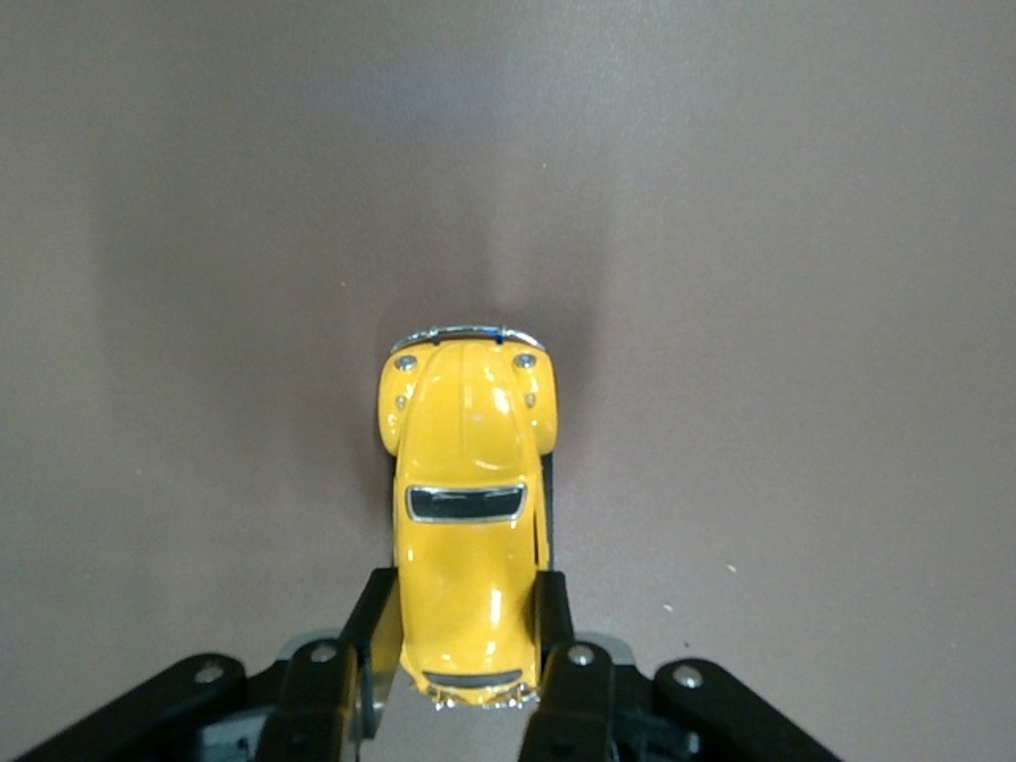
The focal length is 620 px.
Based on the photo, the length of the yellow beetle car at (467, 392) is estimated at nine centimetres.
For the yellow beetle car at (467, 392), the width is four centimetres.
The estimated depth of the yellow beetle car at (467, 392) from the camera is fourteen centimetres.
